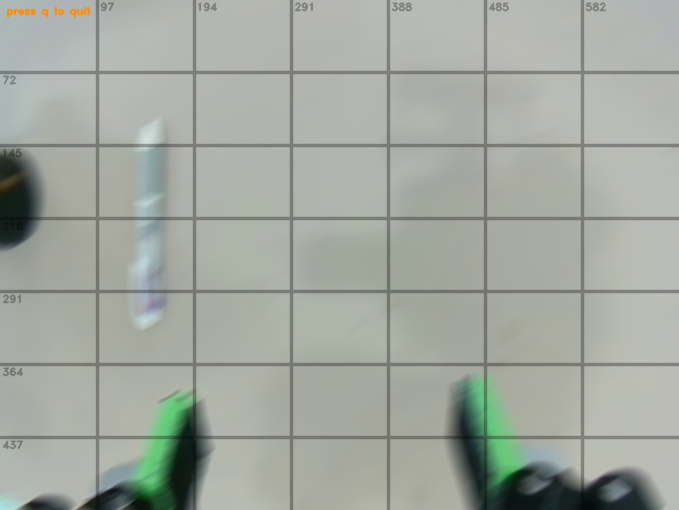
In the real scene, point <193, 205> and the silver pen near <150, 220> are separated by 33 mm, point to point.
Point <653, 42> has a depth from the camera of 267 mm.
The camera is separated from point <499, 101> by 292 mm.
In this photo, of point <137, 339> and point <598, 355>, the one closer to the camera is point <598, 355>.
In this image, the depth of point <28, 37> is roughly 329 mm.
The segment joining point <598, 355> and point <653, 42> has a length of 213 mm.
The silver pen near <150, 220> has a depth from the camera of 335 mm.
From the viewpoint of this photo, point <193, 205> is 335 mm away.
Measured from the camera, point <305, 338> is 341 mm away.
